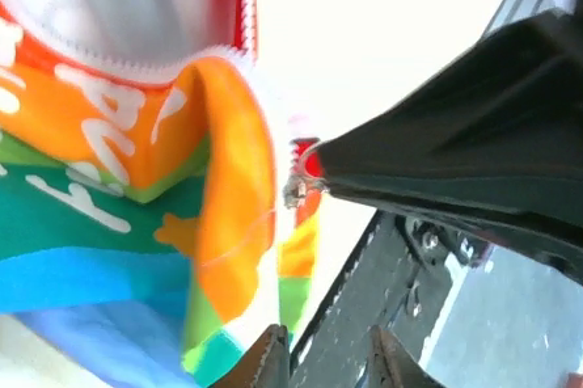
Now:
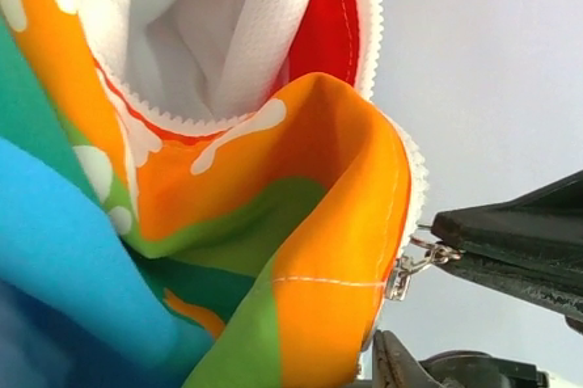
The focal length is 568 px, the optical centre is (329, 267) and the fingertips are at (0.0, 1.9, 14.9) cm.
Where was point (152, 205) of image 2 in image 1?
[143, 155]
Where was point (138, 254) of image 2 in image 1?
[135, 202]
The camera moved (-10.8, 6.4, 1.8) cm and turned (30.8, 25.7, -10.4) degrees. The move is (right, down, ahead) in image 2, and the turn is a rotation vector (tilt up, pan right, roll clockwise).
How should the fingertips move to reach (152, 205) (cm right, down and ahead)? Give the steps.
Match in image 1: (143, 155)
Lens distortion: small
Without the rotation = (143, 155) rotated by (-30.8, -25.7, 10.4) degrees = (-229, 414)
Parallax in x = -229 - 152 = -381 px
Pixels from centre = -229 - 329 = -558 px
Depth = (focal length · move right - pixels from centre · move ahead) / parallax = (568 · (-10.8) - (-558) · 1.8) / (-381) = (-6134.4 - (-1004.4)) / (-381) = -5130 / (-381) = 13.5 cm
Right of the camera = (x - centre x) · depth / focal length = (152 - 329) · 13.5 / 568 = -4.2 cm
Down from the camera = (y - centre y) · depth / focal length = (205 - 267) · 13.5 / 568 = -1.5 cm
Offset = (right, down, depth) - fingertips = (-4.2, -1.5, 13.5) - (0.0, 1.9, 14.9) = (-4.2, -3.4, -1.4) cm
Between the fingers? no
